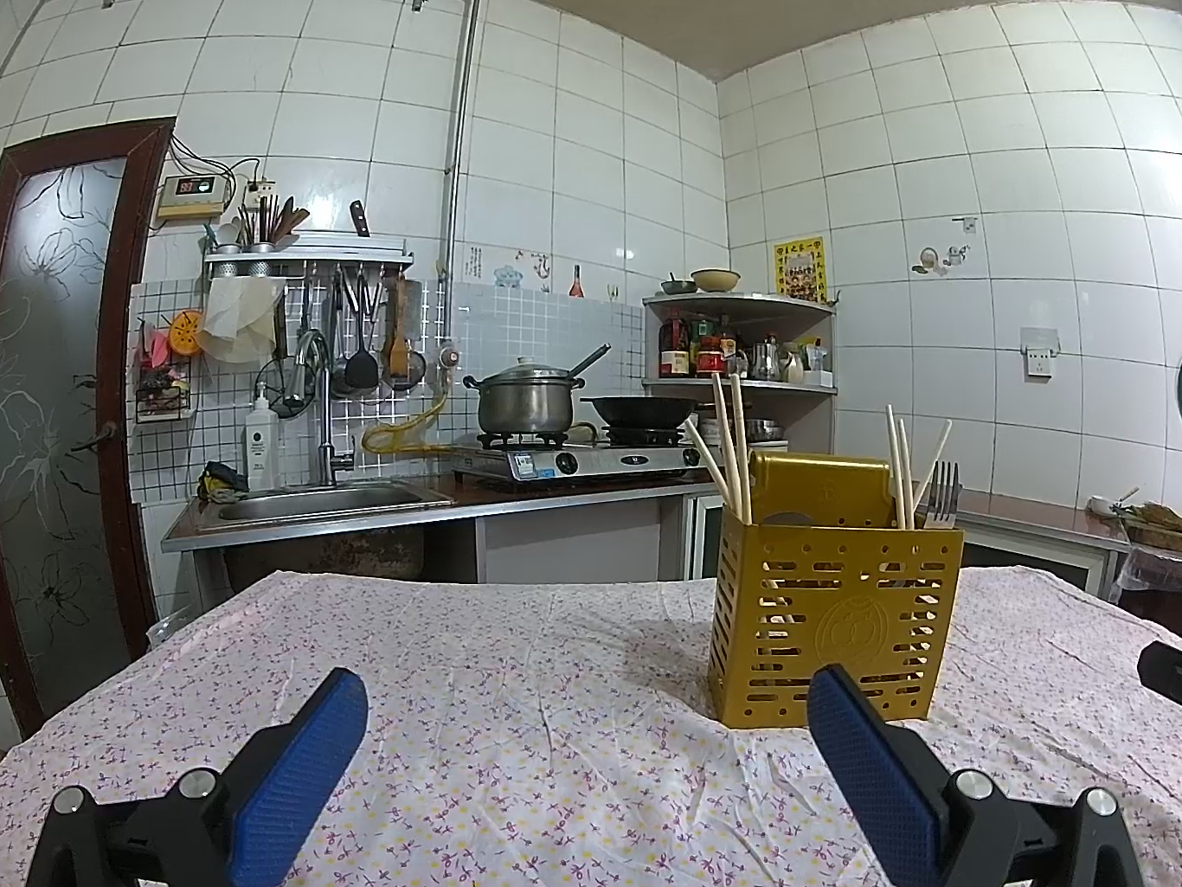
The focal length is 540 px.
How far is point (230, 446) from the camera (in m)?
1.22
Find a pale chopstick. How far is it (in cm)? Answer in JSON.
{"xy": [716, 477], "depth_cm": 34.2}
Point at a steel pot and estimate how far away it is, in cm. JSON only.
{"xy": [523, 399], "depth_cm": 129.8}
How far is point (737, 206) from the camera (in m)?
2.11
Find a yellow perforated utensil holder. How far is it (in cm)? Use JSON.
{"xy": [822, 582], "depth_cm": 28.8}
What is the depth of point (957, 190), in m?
1.29
